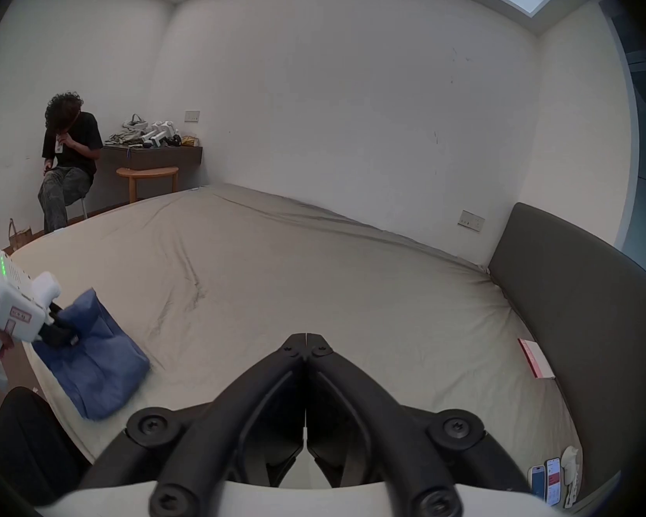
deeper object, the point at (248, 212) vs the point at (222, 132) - The point at (222, 132)
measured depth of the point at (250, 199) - 1243 mm
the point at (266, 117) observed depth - 1235 mm
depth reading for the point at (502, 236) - 1131 mm
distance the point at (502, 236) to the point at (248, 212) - 1559 mm
